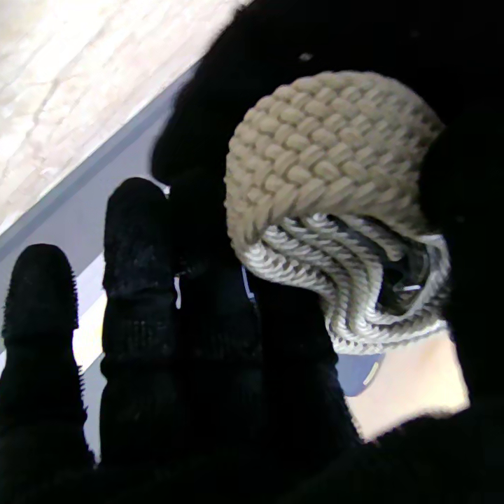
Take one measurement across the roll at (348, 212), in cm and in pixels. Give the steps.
True size: about 4.1 cm
Opposite edges: (227, 220), (420, 208)
Size in the image = sqrt((420 - 227)^2 + (220 - 208)^2) = 193 px
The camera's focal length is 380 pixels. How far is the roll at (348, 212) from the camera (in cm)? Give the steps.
Distance from the camera = focal length * true size / size in the image = 380 * 4.1 / 193 = 8.1 cm
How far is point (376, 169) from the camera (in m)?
0.07
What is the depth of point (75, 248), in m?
0.40
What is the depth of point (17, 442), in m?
0.10
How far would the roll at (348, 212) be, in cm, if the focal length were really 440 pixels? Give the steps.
Distance from the camera = focal length * true size / size in the image = 440 * 4.1 / 193 = 9.3 cm
